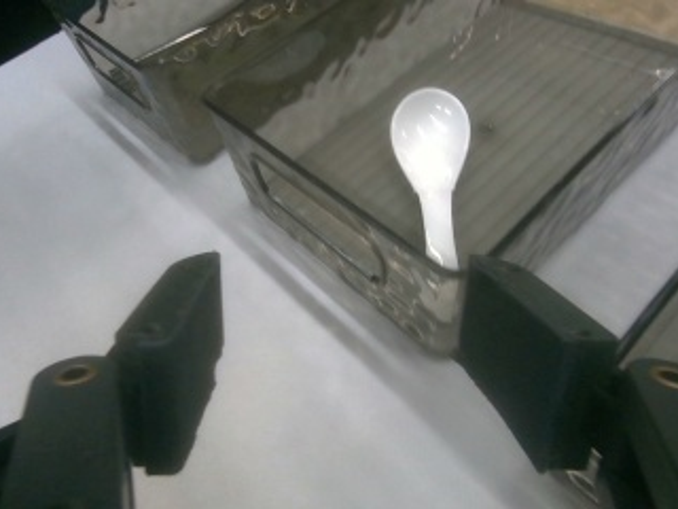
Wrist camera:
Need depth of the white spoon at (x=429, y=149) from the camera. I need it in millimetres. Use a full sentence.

The camera is separated from the white spoon at (x=429, y=149) by 256 millimetres.

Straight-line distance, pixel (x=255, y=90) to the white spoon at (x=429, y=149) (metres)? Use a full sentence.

From pixel (x=255, y=90) to the white spoon at (x=429, y=149) it is 0.098 metres.

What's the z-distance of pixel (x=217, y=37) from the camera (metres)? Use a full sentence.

The distance between the lens and pixel (x=217, y=37) is 0.251 metres.

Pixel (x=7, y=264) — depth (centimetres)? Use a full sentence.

From the viewpoint of this photo, pixel (x=7, y=264) is 27.2 centimetres away.

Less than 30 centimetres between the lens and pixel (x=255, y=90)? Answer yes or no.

Yes.

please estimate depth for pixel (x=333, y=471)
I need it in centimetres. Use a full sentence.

The estimated depth of pixel (x=333, y=471) from the camera is 18.8 centimetres.

